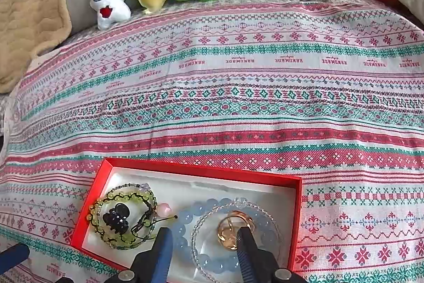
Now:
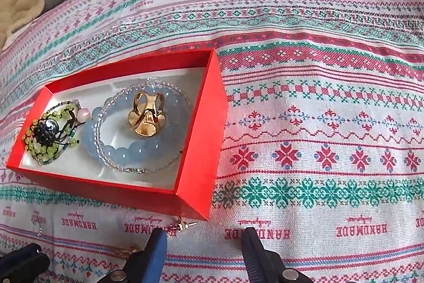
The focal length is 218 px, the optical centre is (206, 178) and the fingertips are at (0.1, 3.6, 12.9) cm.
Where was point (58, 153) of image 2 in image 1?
[136, 244]
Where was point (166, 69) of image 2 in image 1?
[251, 181]
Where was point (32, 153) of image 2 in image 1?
[103, 237]
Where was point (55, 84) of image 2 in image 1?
[118, 160]
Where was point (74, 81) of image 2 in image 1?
[142, 163]
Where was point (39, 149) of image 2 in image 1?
[112, 235]
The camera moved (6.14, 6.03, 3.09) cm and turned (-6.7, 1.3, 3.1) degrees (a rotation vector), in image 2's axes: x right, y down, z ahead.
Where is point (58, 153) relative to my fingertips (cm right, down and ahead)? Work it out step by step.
Same point in image 1: (136, 244)
Lens distortion: too large to triangulate
Depth by eye ≈ 15.0 cm
Right of the camera ≈ -12.3 cm
Down from the camera ≈ -2.1 cm
From the fingertips = (right, down, depth) - fingertips = (-12.3, -2.1, 15.0) - (0.1, 3.6, 12.9) = (-12.4, -5.7, 2.1) cm
Between the fingers? no
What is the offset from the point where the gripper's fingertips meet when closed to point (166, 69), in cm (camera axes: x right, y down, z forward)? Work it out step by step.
Same point in image 1: (251, 181)
Lens distortion: too large to triangulate
Depth by eye ≈ 14.3 cm
Right of the camera ≈ -2.9 cm
Down from the camera ≈ -7.9 cm
From the fingertips = (right, down, depth) - fingertips = (-2.9, -7.9, 14.3) - (0.1, 3.6, 12.9) = (-3.0, -11.5, 1.4) cm
Between the fingers? no
